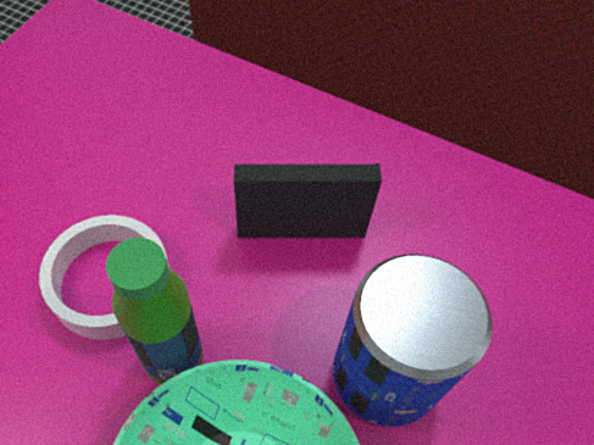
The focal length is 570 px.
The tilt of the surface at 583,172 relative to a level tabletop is 90°.
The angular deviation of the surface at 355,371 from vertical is 0°.
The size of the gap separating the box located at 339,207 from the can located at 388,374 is 7.5 centimetres.
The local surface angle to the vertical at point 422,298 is 90°.
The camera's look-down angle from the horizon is 57°.
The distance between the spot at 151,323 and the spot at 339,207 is 17.6 centimetres.
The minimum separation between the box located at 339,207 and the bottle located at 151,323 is 8.6 centimetres.
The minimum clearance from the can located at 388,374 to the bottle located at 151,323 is 9.1 centimetres.
